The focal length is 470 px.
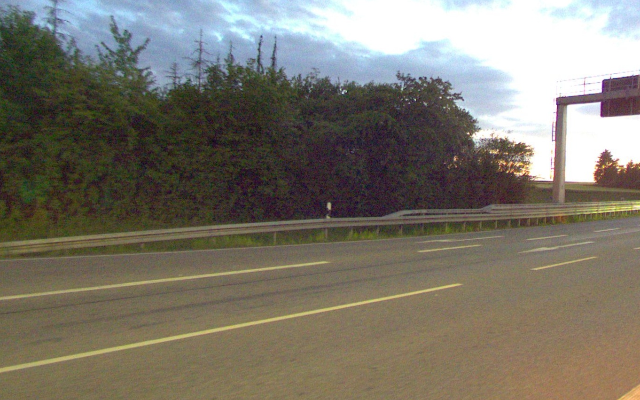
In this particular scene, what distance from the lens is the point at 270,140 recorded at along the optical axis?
2017cm

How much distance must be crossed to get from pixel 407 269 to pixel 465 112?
72.5 feet

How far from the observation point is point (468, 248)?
12.9 m

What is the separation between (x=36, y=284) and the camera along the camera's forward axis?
8.16m

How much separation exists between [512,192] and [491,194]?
230cm

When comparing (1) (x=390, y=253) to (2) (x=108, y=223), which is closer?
(1) (x=390, y=253)

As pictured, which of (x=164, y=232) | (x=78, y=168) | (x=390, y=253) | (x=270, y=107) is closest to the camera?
(x=390, y=253)

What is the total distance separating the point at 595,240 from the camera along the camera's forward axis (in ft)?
48.5

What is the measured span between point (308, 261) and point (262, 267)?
121 cm

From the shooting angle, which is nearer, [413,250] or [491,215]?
[413,250]

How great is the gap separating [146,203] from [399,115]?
506 inches

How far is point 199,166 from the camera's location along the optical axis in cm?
1819

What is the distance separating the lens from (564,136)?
28302 millimetres

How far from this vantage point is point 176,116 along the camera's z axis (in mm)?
18722

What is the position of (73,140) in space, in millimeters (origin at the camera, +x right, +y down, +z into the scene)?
(-8380, -1962, 16736)

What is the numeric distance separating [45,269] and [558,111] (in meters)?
29.0

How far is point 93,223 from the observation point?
16072 mm

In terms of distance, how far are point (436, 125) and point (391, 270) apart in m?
16.3

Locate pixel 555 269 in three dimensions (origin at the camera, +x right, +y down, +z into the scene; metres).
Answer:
(4.70, 1.34, 8.96)

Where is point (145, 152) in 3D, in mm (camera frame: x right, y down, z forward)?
(-6485, -1706, 18147)

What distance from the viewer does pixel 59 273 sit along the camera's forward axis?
30.4ft

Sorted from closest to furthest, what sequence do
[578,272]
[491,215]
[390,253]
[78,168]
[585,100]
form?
[578,272] → [390,253] → [78,168] → [491,215] → [585,100]

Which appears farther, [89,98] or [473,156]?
[473,156]
